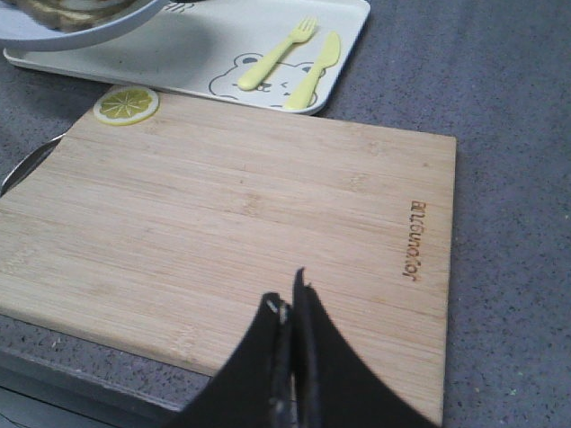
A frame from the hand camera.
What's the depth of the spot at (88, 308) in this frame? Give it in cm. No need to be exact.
Roughly 27 centimetres.

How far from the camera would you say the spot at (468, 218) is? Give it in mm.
I'd estimate 338 millimetres.

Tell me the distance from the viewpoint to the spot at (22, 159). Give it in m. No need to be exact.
Around 0.39 metres.

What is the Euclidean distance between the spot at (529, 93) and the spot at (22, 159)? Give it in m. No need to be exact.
Straight line: 0.49 metres.

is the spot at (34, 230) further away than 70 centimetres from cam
no

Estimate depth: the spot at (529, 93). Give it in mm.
The spot at (529, 93) sits about 449 millimetres away.

